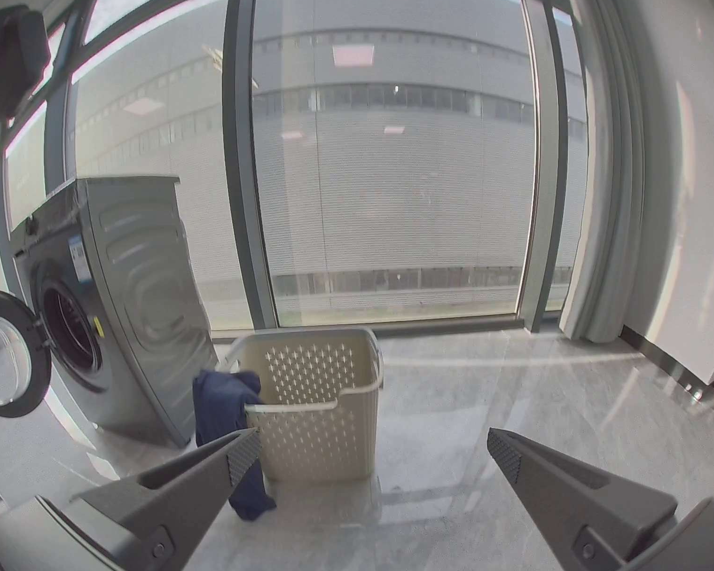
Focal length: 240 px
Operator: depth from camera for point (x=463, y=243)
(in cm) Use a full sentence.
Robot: Measured from the camera, point (x=463, y=243) is 120.6 centimeters away.
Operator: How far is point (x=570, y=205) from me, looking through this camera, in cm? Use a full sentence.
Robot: Looking through the camera, point (x=570, y=205) is about 98.3 centimeters away.
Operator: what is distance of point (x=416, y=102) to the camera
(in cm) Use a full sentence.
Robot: Point (x=416, y=102) is at a depth of 96.6 centimeters.
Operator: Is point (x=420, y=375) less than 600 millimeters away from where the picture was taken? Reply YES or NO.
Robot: NO
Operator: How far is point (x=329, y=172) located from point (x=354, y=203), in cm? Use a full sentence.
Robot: Point (x=354, y=203) lies at a distance from point (x=329, y=172) of about 18.6 centimeters.
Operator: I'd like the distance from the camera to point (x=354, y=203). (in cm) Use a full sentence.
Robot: Relative to the camera, point (x=354, y=203) sits at a depth of 113.0 centimeters.
